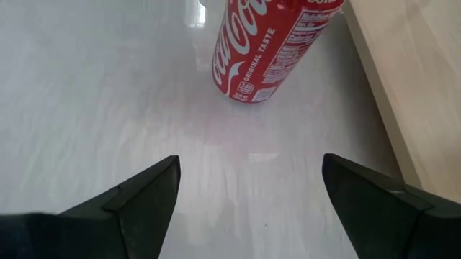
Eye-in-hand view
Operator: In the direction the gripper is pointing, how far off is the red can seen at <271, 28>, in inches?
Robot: Around 1.7 inches forward.
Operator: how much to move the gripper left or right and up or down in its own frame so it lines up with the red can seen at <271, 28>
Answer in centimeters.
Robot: The gripper should go 1.2 centimeters right and 6.3 centimeters up.
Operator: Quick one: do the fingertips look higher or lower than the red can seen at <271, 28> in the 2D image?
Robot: In the 2D image, the fingertips appear lower than the red can seen at <271, 28>.
